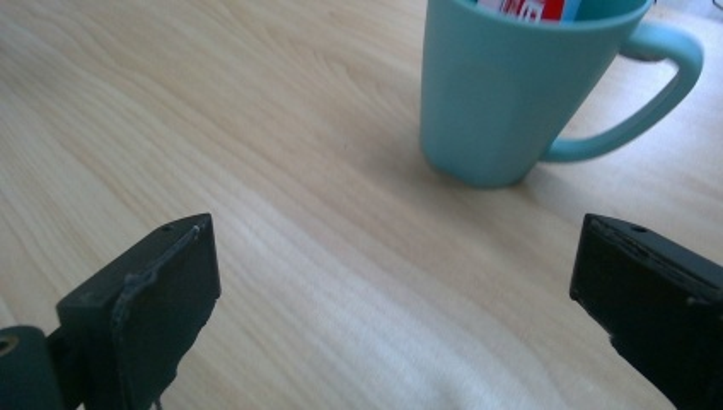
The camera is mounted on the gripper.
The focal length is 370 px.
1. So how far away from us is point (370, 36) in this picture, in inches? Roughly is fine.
12 in.
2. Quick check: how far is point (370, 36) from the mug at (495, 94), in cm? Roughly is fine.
18 cm.
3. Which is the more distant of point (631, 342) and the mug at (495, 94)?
The mug at (495, 94).
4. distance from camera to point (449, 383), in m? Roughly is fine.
0.15 m.
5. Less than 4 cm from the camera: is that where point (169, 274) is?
Nope.
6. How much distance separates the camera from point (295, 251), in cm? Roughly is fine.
19 cm.
